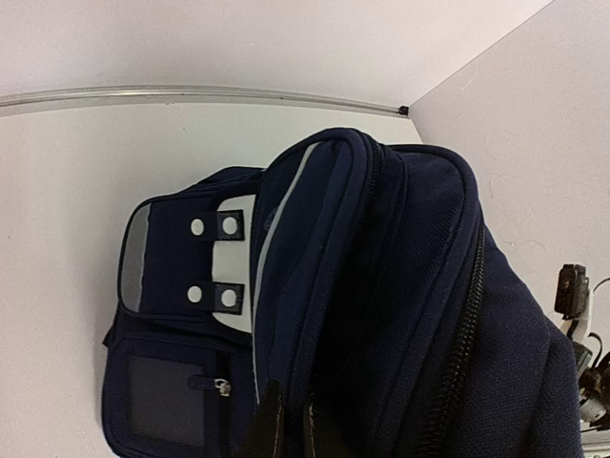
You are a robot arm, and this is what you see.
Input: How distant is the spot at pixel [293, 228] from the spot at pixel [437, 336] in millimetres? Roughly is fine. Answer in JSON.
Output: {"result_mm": 55}
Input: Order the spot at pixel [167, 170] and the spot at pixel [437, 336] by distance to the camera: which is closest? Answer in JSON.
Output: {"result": "spot at pixel [437, 336]"}
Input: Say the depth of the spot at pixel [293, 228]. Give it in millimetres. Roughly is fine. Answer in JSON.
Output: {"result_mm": 105}
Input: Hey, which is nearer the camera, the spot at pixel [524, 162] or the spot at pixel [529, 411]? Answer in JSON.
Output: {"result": "spot at pixel [529, 411]"}
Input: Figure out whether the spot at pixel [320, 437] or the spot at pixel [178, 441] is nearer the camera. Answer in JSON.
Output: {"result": "spot at pixel [320, 437]"}
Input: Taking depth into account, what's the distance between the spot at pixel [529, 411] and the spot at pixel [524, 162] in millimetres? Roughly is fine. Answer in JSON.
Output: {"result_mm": 744}
